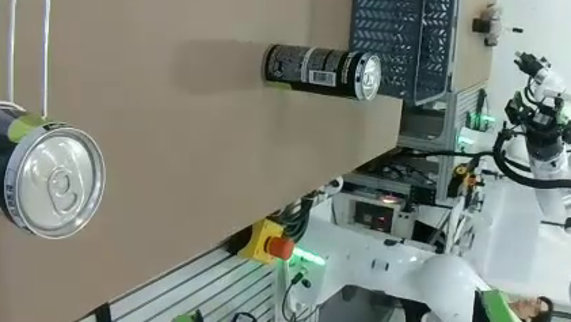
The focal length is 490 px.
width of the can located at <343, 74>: 5.4 centimeters.
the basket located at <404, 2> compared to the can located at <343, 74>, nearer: The can.
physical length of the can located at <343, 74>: 15.0 centimeters.
